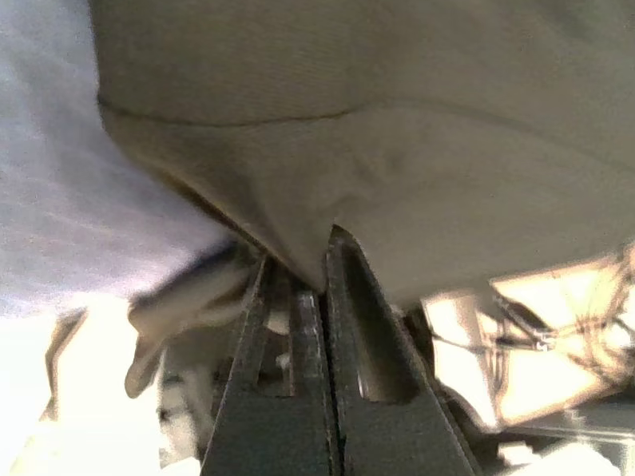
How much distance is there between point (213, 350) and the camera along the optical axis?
47.8 cm

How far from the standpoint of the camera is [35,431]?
43.3cm

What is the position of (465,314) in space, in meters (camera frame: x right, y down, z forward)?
(0.163, 0.086, 0.596)

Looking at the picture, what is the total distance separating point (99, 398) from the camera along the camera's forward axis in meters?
0.437

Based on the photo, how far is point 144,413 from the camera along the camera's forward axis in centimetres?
46.5

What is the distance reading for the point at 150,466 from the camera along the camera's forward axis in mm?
476

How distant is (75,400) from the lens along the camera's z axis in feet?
1.415

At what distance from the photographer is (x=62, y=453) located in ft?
1.452

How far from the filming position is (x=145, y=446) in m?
0.467

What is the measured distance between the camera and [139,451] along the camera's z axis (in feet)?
1.523
